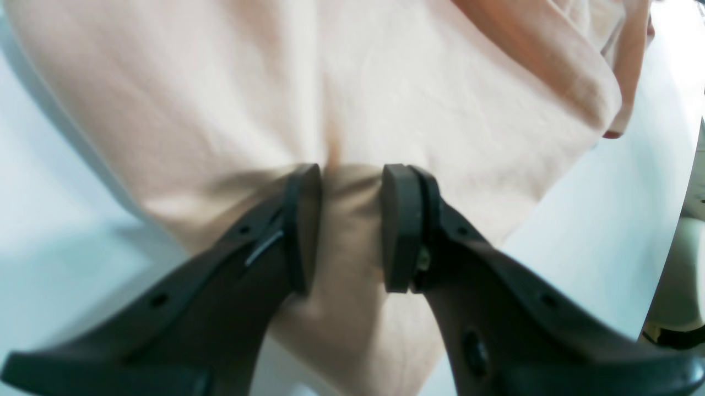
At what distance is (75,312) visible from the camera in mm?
80

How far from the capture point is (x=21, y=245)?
76 mm

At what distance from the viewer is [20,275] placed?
0.076 metres

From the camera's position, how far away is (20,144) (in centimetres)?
7.6

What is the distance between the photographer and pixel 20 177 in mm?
76

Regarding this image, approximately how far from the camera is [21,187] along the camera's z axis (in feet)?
0.249

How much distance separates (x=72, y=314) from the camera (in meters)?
0.079

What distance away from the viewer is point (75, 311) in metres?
0.080

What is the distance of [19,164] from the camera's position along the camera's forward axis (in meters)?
0.075
